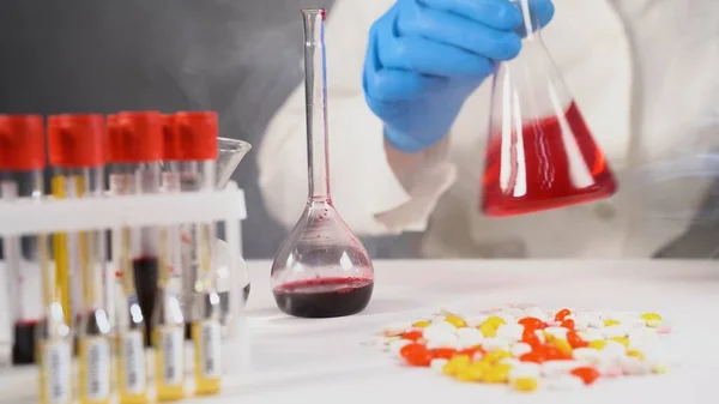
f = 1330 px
length estimate for the long flask neck: 9 cm
the pile of pill actual length: 12 cm
shallower of the pile of pill and the long flask neck: The pile of pill
